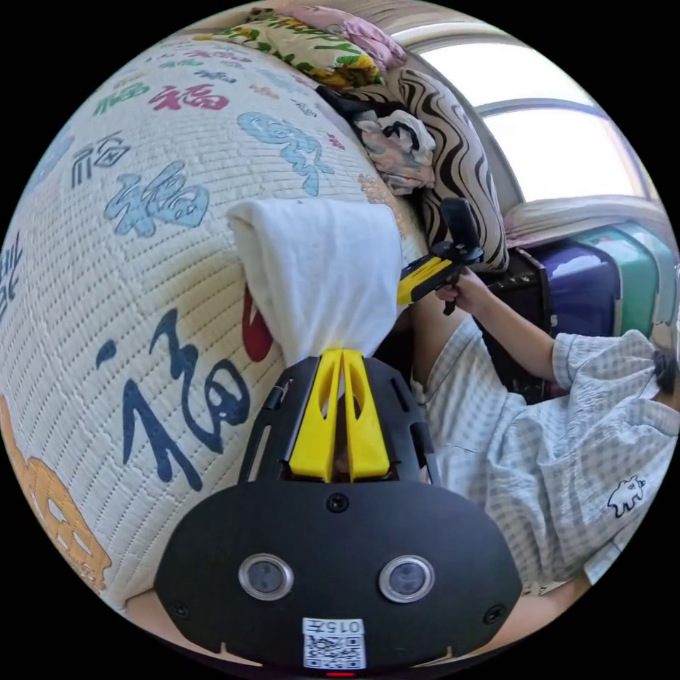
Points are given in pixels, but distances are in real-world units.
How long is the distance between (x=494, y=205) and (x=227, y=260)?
0.78m

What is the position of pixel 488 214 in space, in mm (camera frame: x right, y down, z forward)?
(449, -411, 435)

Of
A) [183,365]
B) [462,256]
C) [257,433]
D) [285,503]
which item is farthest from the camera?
[462,256]

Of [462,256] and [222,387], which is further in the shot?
[462,256]

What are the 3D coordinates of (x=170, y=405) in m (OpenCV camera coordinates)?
(-0.101, 0.034, 0.087)

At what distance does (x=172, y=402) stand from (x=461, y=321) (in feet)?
1.57

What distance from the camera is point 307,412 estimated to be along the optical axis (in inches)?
3.18

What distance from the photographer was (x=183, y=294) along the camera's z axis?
10.0cm

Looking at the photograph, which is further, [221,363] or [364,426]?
[221,363]

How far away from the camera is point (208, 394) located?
0.11 m

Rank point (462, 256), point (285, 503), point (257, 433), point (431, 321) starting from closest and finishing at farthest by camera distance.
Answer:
point (285, 503) → point (257, 433) → point (462, 256) → point (431, 321)

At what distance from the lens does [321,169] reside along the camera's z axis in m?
0.22

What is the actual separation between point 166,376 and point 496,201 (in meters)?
0.88

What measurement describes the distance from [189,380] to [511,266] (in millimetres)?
884

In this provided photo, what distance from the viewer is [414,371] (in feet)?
1.37

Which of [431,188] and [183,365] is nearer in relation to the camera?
[183,365]

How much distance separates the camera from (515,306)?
499mm

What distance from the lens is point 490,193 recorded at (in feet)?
1.39

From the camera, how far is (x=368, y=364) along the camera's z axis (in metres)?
0.11

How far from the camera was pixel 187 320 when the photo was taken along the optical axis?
0.10 metres

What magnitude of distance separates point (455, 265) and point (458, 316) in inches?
7.99

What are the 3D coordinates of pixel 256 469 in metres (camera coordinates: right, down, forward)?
(-0.032, 0.044, 0.060)

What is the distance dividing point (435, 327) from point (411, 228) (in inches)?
12.44
